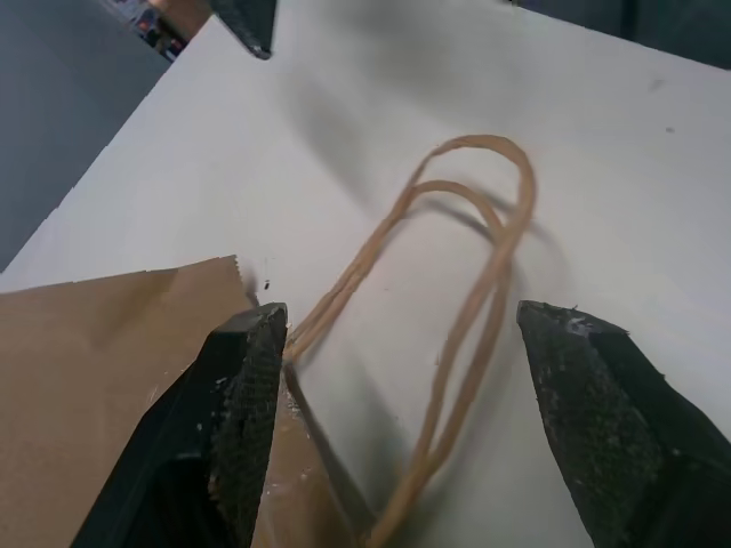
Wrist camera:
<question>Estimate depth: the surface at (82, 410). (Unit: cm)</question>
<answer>Roughly 15 cm.</answer>
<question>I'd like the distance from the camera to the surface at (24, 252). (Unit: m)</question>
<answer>Its depth is about 0.53 m.</answer>
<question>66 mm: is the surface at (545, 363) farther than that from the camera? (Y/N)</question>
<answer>Y</answer>
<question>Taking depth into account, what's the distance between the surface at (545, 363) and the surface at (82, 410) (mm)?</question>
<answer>146 mm</answer>
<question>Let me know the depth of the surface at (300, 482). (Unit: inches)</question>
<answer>It's roughly 5 in from the lens.</answer>
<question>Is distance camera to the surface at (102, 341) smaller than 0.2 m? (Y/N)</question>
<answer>Y</answer>
